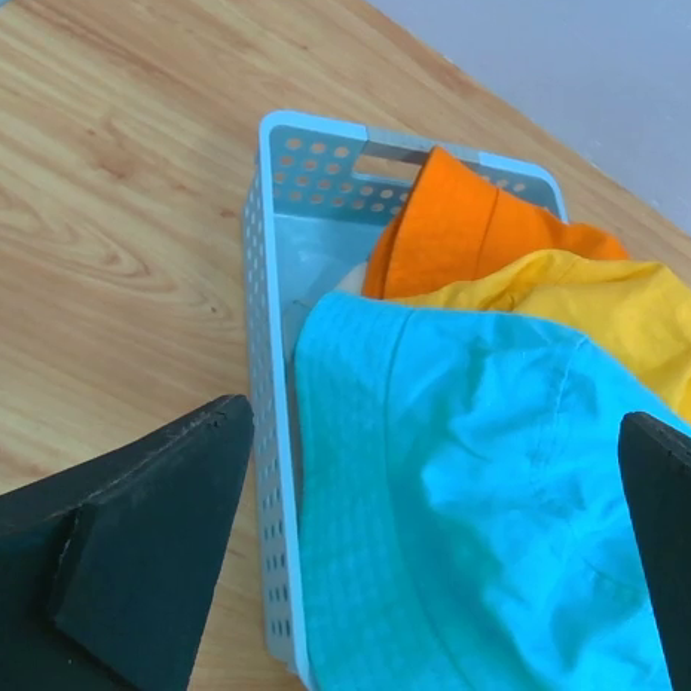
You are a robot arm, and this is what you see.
The Euclidean distance from the gripper fingertips to the teal hat at (471, 485) is 0.113 m.
The Euclidean distance from the gripper fingertips to the basket at (268, 349) is 0.184 m.
